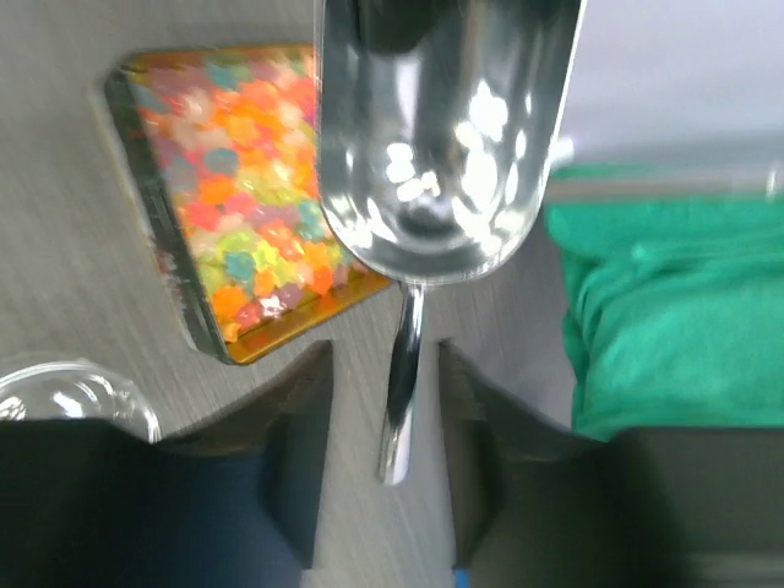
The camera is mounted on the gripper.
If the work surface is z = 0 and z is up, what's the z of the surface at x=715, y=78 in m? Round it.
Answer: 0.18 meters
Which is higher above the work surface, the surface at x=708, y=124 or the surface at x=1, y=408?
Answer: the surface at x=708, y=124
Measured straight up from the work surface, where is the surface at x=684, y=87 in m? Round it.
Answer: 0.16 meters
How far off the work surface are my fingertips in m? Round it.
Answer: 0.20 meters
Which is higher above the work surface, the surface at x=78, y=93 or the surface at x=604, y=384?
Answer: the surface at x=604, y=384
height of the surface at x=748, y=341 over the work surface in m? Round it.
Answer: 0.25 meters
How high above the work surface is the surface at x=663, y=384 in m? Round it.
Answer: 0.20 meters
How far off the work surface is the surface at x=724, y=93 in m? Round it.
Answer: 0.19 meters
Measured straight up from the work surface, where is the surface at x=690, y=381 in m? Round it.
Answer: 0.22 meters
